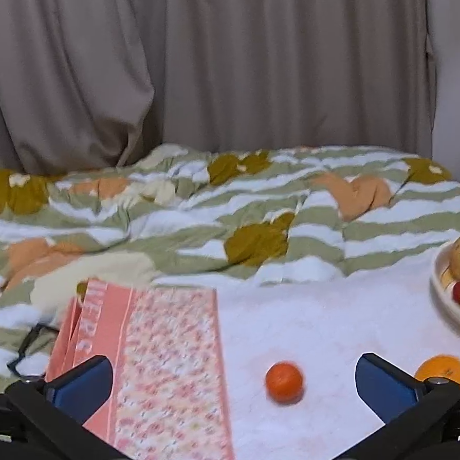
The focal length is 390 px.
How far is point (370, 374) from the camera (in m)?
0.126
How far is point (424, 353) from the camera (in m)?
0.368
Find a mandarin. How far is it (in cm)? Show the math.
Position in the image: (284, 381)
Edge pixels: (264, 383), (304, 383)
Size in the image = 304 - 264 = 40 px
Real size: about 3.7 cm
Depth = focal length * real size / size in the image = 390 * 3.7 / 40 = 36.1 cm
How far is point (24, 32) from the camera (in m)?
0.996
